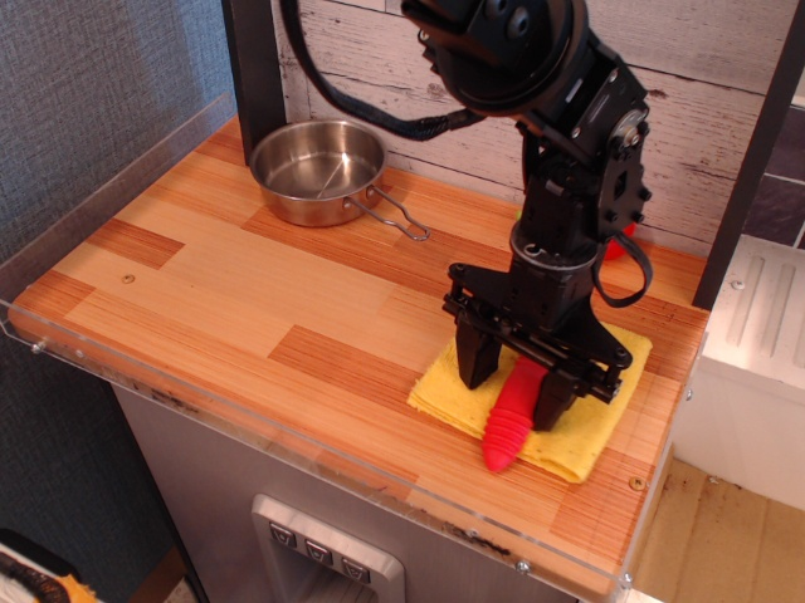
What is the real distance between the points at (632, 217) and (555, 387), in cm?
9.2
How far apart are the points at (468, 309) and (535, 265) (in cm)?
6.8
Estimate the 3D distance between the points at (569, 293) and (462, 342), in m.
0.07
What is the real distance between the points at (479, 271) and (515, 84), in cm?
17.4
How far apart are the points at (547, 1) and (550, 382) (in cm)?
20.2
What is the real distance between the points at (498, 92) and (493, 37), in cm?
2.3
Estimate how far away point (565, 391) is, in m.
0.37
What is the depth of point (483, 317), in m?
0.40
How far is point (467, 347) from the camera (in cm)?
40.4
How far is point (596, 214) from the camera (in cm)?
31.5
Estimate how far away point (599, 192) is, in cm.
30.6
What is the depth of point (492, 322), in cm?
39.8
